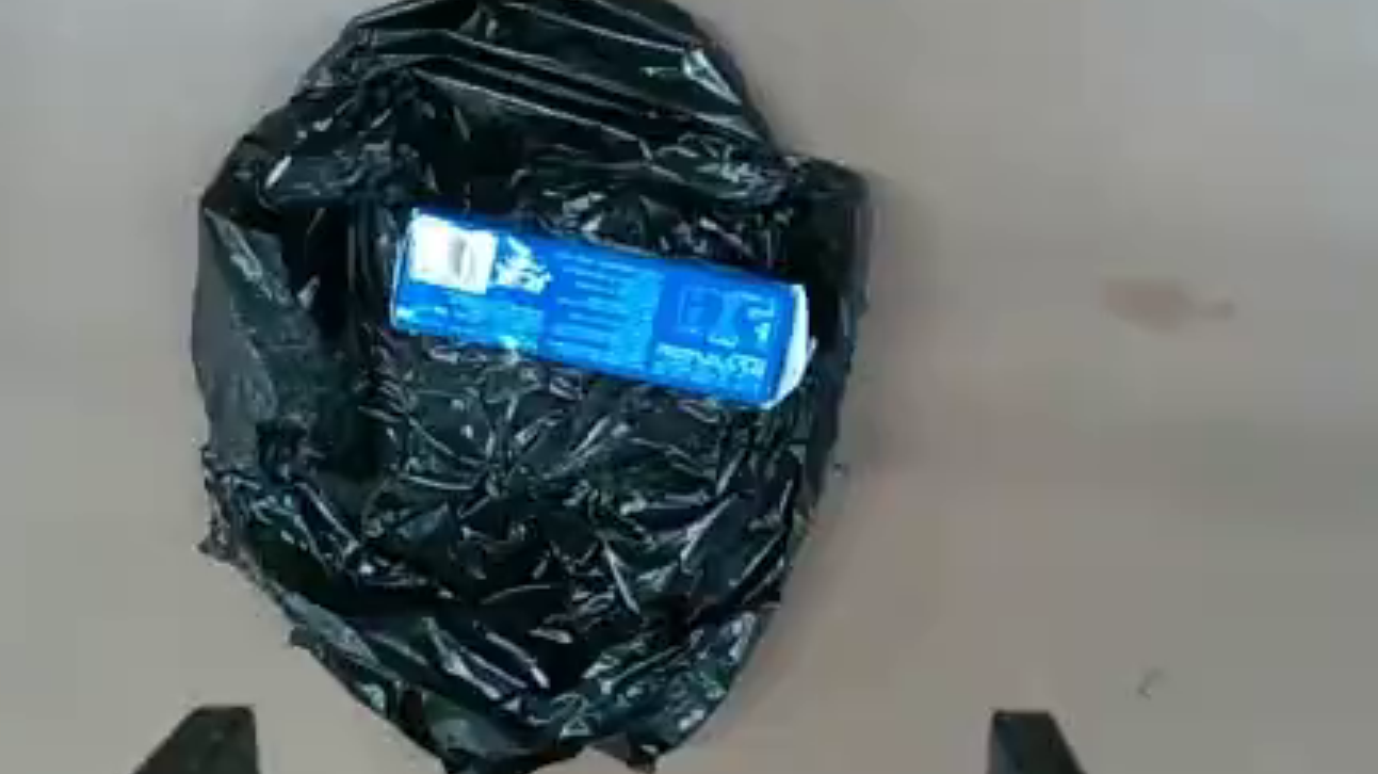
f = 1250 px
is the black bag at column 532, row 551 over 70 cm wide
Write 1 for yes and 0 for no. 0
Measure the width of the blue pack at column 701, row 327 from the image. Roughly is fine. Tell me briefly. 5 cm or so.
